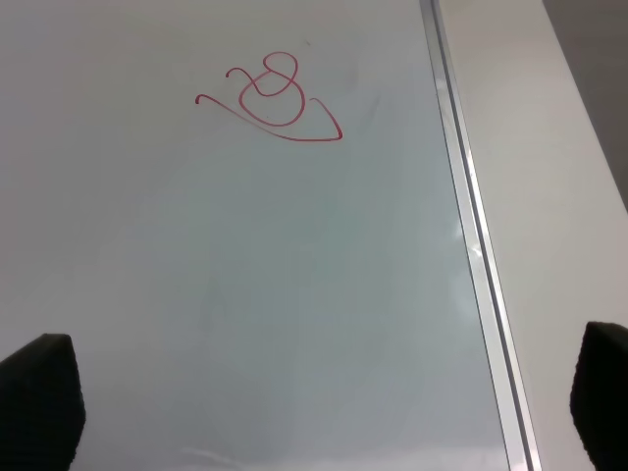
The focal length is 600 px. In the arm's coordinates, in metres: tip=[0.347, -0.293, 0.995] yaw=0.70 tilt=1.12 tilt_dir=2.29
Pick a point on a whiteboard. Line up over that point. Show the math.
Whiteboard: pixel (256, 282)
Spot straight below the gripper: below the picture
Offset right in the picture ≈ -0.049 m
Offset up in the picture ≈ 0.222 m
Picture right, in the arm's axes = (cos(yaw), sin(yaw)) = (cos(0.70), sin(0.70)) = (0.765, 0.644)
Picture up, in the arm's axes = (-sin(yaw), cos(yaw)) = (-0.644, 0.765)
Move = offset right · picture right + offset up · picture up = -0.049 · (0.765, 0.644) + 0.222 · (-0.644, 0.765) = (-0.180, 0.138) m
Target = tip + move = (0.347, -0.293) + (-0.180, 0.138) = (0.167, -0.155) m
Distance to move = √((-0.180)² + 0.138²) = 0.227 m
Lined up to begin with (within 0.02 m)? 0.227 ≥ 0.02, so no
